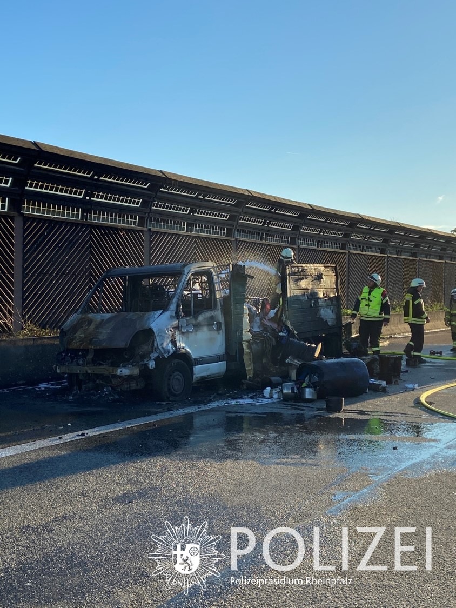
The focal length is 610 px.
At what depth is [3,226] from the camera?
37.6ft

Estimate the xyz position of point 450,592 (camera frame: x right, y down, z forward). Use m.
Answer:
(1.20, 1.56, 3.29)

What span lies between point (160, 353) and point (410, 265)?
69.4 ft

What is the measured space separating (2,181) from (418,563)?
10.0 m

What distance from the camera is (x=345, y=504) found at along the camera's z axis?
181 inches

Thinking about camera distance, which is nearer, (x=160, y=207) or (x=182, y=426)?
(x=182, y=426)

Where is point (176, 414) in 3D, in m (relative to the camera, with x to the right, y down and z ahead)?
(-0.70, 1.48, 8.20)

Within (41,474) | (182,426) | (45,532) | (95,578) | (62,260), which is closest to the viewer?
(95,578)

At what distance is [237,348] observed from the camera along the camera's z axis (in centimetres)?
1018

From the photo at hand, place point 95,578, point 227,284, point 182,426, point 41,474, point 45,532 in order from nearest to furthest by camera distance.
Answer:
1. point 95,578
2. point 45,532
3. point 41,474
4. point 182,426
5. point 227,284

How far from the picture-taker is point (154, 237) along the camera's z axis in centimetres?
1434

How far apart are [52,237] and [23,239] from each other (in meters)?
0.67

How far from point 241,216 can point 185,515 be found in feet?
41.6

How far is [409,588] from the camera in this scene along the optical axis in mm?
3338

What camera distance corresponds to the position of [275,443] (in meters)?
6.61

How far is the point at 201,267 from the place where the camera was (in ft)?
32.5

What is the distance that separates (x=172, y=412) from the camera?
831 centimetres

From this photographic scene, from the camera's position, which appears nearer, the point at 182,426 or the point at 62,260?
the point at 182,426

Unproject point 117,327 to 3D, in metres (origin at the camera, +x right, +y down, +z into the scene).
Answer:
(-1.61, 0.35, 8.88)

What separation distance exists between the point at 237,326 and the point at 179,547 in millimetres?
6385

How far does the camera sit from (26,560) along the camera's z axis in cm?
370

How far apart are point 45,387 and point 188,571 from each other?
24.5 feet
